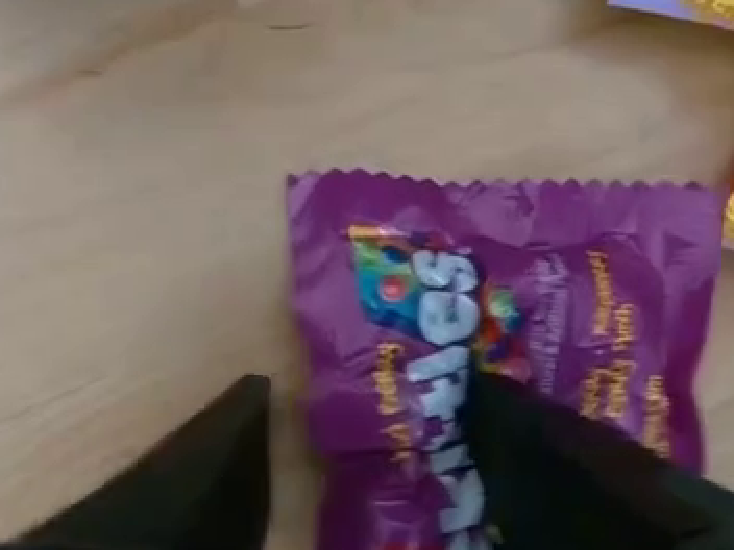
[request] What horizontal-and-vertical displacement aligns the gripper with the packet at x=555, y=326?
(A) right: 2.3 centimetres, then up: 2.0 centimetres (B) right: 2.3 centimetres, then down: 2.0 centimetres (C) left: 2.3 centimetres, then up: 2.0 centimetres (D) left: 2.3 centimetres, then down: 2.0 centimetres
[reply] A
[request] How far from the camera would you say the packet at x=555, y=326 is?
(A) 4.7 centimetres (B) 9.0 centimetres (C) 17.2 centimetres (D) 2.5 centimetres
[reply] B
